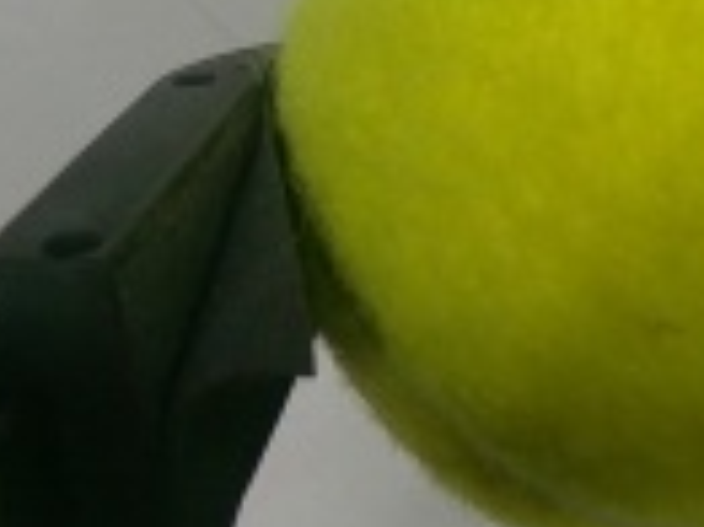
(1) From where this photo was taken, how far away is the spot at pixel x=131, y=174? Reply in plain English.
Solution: Close to 3.5 inches.
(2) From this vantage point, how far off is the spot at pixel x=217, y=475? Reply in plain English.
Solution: I'd say 3.6 inches.
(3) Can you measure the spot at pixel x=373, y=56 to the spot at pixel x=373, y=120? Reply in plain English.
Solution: They're about 0.2 inches apart.
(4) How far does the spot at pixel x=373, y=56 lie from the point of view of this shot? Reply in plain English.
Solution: Looks like 3.5 inches.
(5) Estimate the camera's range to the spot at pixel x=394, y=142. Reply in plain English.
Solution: Maybe 3.4 inches.
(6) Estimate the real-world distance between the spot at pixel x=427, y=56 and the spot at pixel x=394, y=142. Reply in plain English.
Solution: That's roughly 0.3 inches.
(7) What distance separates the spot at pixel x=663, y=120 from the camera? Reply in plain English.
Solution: About 2.9 inches.
